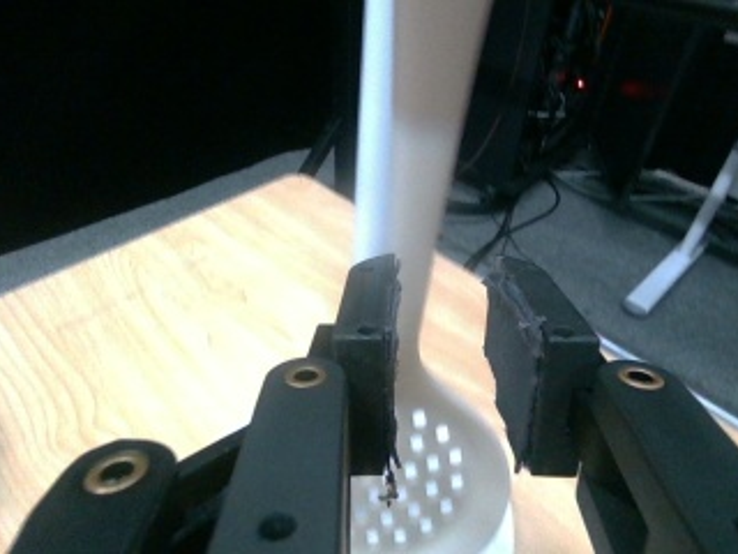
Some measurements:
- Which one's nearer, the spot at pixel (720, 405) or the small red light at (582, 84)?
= spot at pixel (720, 405)
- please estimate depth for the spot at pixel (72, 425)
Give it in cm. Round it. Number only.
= 39
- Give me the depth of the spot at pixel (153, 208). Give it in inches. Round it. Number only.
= 62
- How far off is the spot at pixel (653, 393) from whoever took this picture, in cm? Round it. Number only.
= 6
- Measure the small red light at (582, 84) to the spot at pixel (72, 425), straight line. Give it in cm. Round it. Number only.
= 210
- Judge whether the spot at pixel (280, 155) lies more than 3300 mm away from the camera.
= No
